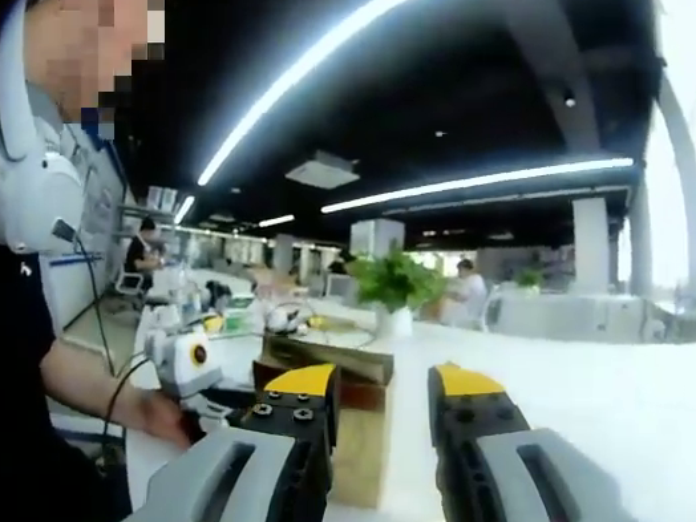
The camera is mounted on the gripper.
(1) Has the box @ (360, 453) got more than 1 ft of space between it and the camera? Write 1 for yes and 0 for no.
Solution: 0
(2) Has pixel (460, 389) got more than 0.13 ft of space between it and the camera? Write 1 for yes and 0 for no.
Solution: 1
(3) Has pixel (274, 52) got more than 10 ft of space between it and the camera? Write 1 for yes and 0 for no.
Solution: 0
